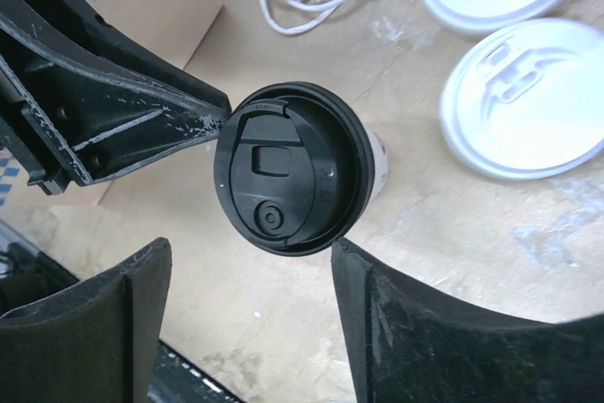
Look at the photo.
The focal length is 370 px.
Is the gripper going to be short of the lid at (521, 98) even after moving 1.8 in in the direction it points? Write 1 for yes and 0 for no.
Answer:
1
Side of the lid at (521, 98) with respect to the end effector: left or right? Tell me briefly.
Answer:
Hmm, right.
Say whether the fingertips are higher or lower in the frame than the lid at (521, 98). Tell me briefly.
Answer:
In the frame, the fingertips appear lower than the lid at (521, 98).
